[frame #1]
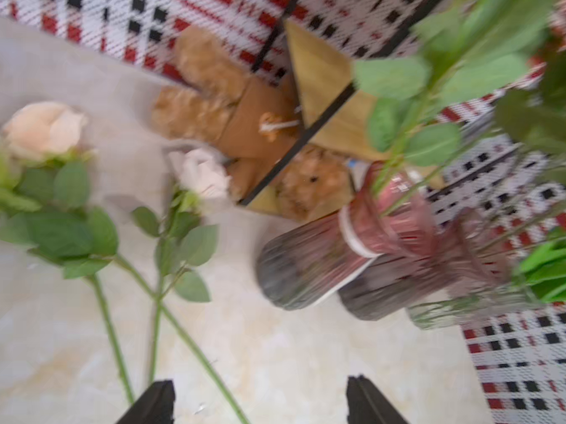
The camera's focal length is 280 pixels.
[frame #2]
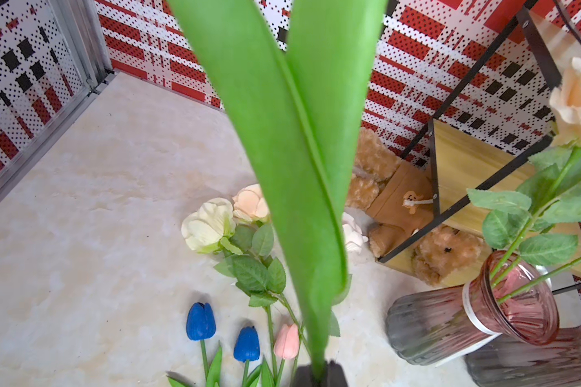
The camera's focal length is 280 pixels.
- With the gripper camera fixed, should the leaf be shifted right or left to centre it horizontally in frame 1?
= right
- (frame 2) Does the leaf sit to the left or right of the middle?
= right
